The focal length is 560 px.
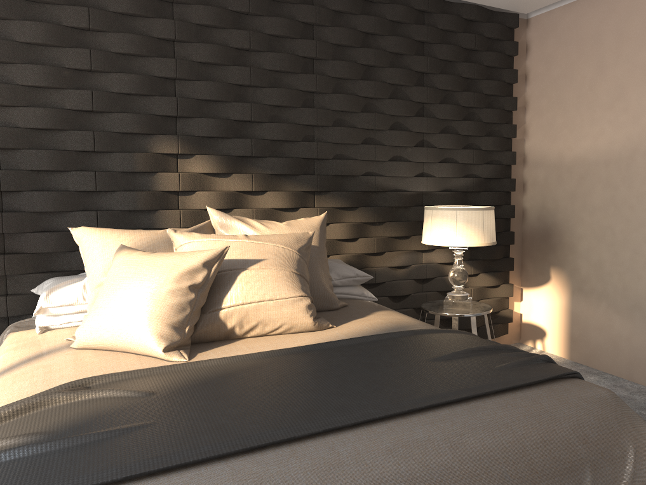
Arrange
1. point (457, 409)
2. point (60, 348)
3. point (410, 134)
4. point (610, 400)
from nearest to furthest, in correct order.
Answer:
point (457, 409)
point (610, 400)
point (60, 348)
point (410, 134)

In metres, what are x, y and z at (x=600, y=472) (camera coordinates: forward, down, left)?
(1.47, 0.63, -0.76)

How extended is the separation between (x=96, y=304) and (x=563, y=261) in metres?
3.06

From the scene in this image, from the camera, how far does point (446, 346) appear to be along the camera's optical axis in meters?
2.02

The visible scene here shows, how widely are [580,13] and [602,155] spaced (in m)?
0.99

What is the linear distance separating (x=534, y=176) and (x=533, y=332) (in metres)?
1.19

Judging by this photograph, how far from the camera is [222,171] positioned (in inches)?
125

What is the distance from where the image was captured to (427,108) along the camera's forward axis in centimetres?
373

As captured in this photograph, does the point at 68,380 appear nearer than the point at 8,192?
Yes

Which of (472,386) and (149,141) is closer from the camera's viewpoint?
(472,386)

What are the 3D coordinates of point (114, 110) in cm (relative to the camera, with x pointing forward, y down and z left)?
(296, -67, 105)

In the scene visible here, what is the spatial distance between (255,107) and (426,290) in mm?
1679

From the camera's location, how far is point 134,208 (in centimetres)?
302

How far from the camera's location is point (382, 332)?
7.52ft

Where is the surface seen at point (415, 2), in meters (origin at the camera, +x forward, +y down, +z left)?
(3.60, -1.57, -0.61)

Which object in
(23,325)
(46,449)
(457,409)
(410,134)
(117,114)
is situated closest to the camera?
(46,449)

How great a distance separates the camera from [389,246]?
3679 mm

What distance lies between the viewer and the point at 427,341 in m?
2.09

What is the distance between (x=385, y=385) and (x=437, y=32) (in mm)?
2804

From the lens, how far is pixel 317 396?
1579 millimetres

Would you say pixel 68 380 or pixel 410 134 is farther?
pixel 410 134

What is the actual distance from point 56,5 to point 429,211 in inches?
86.5

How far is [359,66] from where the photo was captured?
11.4 ft
